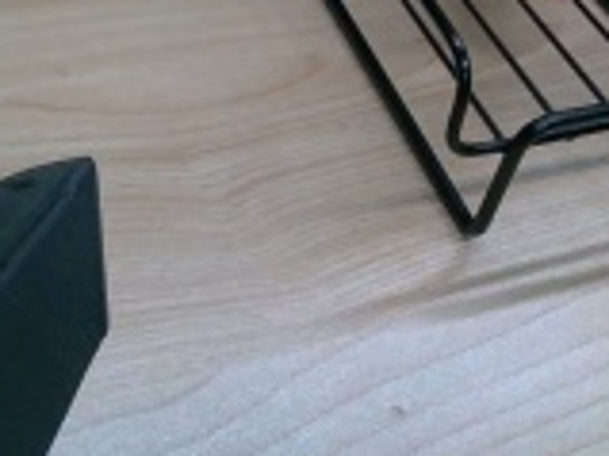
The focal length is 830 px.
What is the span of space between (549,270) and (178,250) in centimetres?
9.7

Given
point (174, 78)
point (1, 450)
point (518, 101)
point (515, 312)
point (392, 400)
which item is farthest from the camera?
point (518, 101)

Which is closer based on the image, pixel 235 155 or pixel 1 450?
pixel 1 450

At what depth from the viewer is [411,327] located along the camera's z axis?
0.20 meters

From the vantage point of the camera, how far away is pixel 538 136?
189 mm

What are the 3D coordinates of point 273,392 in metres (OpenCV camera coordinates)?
(-0.007, 0.036, 0.187)

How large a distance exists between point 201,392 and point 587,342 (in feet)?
0.32

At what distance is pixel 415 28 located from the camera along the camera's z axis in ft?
0.90

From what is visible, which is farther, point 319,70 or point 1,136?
point 319,70

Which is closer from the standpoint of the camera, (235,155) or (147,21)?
(235,155)

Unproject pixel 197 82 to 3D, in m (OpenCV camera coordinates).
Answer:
(-0.031, -0.043, 0.241)

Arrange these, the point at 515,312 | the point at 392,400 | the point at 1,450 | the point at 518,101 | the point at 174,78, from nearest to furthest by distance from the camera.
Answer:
the point at 1,450
the point at 392,400
the point at 515,312
the point at 174,78
the point at 518,101

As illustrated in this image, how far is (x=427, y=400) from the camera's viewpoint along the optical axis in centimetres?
19.2

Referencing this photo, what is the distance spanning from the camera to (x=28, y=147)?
0.22 m

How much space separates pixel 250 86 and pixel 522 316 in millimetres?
101

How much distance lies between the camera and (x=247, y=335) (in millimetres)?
194

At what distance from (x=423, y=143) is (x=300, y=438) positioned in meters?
0.10

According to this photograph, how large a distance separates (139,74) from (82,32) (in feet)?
0.08

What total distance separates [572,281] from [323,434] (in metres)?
0.08

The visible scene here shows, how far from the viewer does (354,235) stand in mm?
217

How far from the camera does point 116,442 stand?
0.17 metres

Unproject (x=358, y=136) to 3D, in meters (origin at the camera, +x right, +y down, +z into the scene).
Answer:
(0.015, -0.027, 0.239)

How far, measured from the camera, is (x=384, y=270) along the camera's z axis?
0.21 metres
